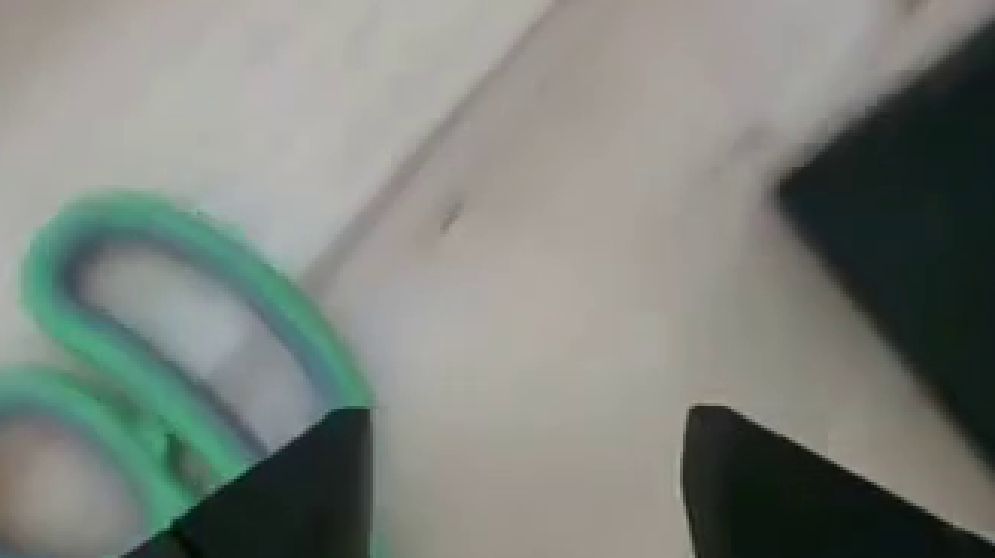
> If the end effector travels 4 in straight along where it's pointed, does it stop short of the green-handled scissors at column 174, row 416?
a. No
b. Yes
a
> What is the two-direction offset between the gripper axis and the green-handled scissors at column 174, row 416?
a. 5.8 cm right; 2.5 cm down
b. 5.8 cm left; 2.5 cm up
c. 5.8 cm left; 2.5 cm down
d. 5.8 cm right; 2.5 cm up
c
